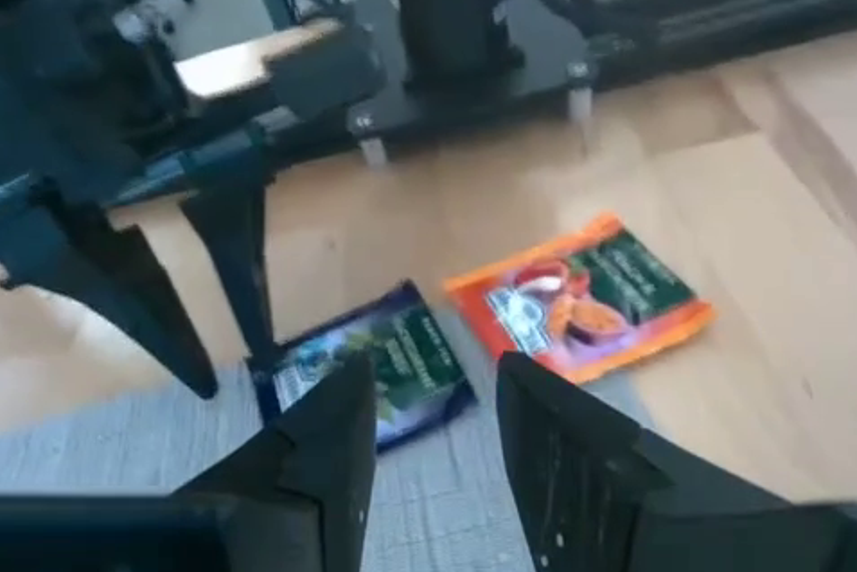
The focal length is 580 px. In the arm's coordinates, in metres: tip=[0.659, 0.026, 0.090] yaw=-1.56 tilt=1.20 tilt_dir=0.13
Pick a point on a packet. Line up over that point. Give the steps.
Packet: pixel (581, 303)
Where the gripper would land: (506, 568)
Error right in the image ≈ 0.042 m
Error up in the image ≈ 0.089 m
Image right, in the arm's axes = (cos(yaw), sin(yaw)) = (cos(-1.56), sin(-1.56)) = (0.011, -1.000)
Image up, in the arm's axes = (-sin(yaw), cos(yaw)) = (1.000, 0.011)
Move = error right × image right + error up × image up = 0.042 × (0.011, -1.000) + 0.089 × (1.000, 0.011) = (0.089, -0.041) m
New position = tip + move = (0.659, 0.026) + (0.089, -0.041) = (0.748, -0.015) m
Distance to move = √(0.089² + (-0.041)²) = 0.098 m
Lined up already (within 0.02 m)? 0.098 ≥ 0.02, so no
